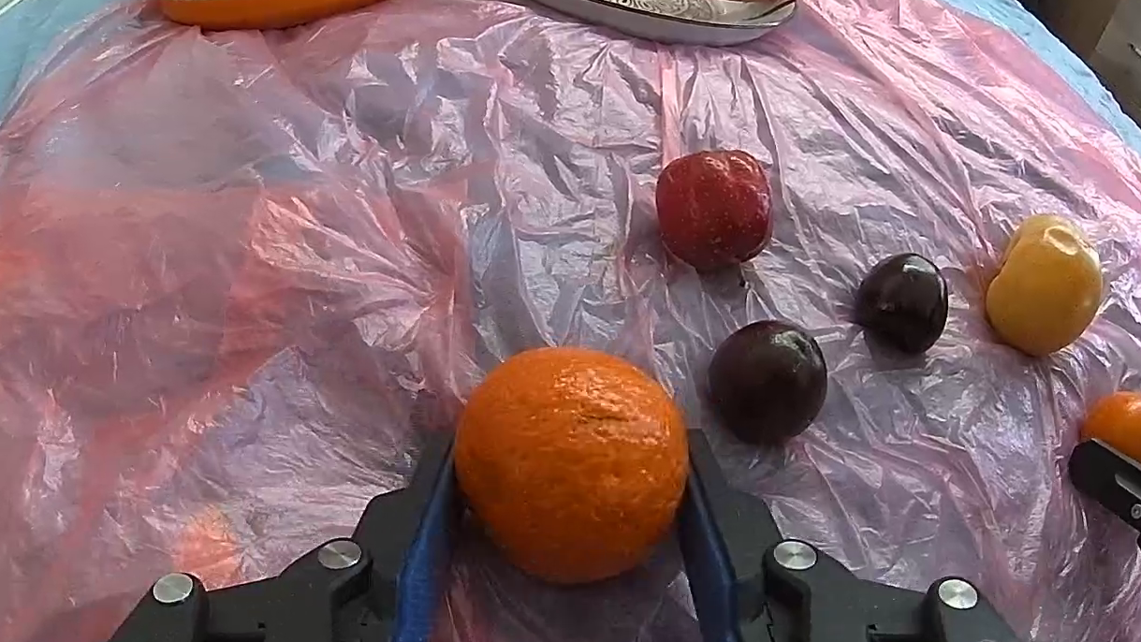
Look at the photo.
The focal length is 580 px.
**Work out whether the large orange at pixel (572, 458) or the yellow fruit at pixel (1045, 293) is the more distant one.**
The yellow fruit.

**Could a parallel gripper set to 20 millimetres close around the large orange at pixel (572, 458)?**
No.

**Which is further into the scene, the pink plastic sheet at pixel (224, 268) or the red fruit at pixel (712, 200)?**
The red fruit.

